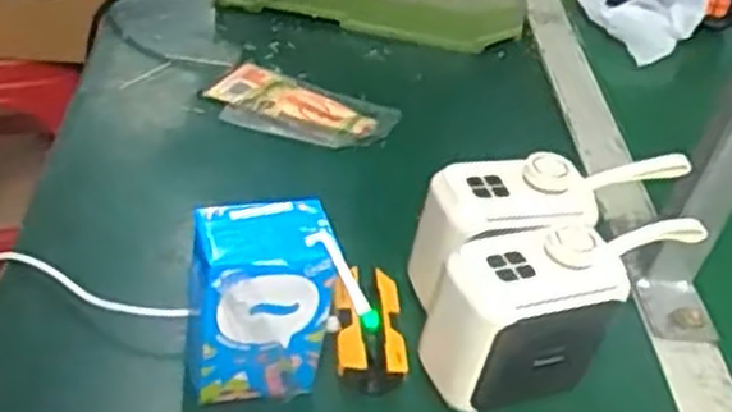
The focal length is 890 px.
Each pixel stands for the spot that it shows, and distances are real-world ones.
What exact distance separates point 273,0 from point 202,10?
67 millimetres

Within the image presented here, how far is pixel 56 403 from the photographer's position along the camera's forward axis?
18.02 inches

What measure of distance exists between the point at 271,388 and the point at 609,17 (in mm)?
567

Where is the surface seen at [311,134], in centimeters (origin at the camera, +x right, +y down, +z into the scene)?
(-4.3, -5.5, 69.1)

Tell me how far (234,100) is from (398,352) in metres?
0.29

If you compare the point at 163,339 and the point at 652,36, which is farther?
the point at 652,36

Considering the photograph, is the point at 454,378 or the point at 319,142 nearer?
the point at 454,378

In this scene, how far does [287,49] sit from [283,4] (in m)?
0.06

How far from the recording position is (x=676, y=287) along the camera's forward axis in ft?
2.02

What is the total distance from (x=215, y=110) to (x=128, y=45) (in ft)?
0.45

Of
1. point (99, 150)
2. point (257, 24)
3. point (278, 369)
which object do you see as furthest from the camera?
point (257, 24)

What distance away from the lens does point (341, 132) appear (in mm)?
695

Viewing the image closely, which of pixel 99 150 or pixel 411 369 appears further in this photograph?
pixel 99 150

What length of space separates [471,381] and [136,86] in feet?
1.28

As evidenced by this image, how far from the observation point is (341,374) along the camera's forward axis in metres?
0.50

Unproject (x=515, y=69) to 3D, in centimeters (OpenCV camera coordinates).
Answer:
(12.9, -12.1, 81.8)

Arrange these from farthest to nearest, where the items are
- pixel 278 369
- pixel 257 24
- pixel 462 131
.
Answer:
pixel 257 24, pixel 462 131, pixel 278 369

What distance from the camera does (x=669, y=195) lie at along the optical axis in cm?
56.6

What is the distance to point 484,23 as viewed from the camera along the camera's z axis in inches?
33.44

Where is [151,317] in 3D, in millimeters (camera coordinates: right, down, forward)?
(-122, 64, 498)

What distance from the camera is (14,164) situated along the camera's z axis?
5.921 feet

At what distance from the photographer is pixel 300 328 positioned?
45.9 cm

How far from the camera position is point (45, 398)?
0.46 metres
